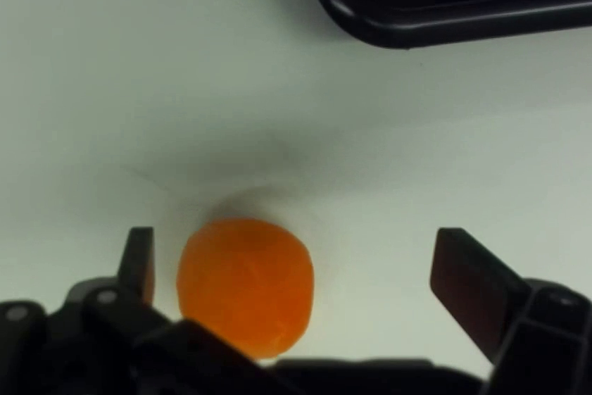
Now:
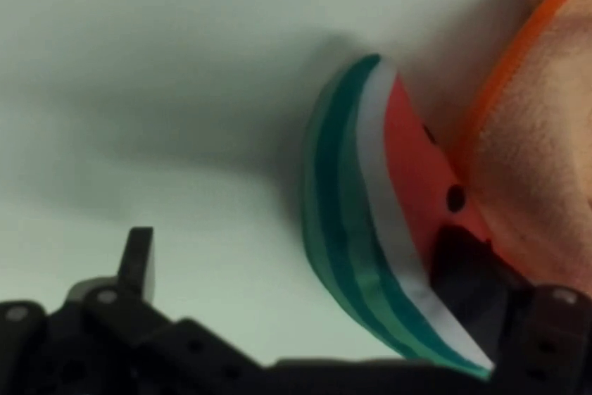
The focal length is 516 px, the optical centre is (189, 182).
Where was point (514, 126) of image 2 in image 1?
out of view
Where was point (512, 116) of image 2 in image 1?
out of view
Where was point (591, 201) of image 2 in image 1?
out of view
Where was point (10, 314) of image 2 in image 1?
on the gripper
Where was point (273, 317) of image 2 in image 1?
out of view
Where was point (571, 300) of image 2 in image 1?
on the gripper
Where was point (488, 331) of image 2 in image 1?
on the gripper
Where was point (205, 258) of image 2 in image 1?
out of view
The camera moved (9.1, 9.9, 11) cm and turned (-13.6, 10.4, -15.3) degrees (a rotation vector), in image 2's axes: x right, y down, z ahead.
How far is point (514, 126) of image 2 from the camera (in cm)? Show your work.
In image 1: out of view, so can't triangulate
Estimated depth ~ 15.8 cm
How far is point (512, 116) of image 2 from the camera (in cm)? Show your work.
In image 1: out of view, so can't triangulate
Estimated depth ~ 15.8 cm
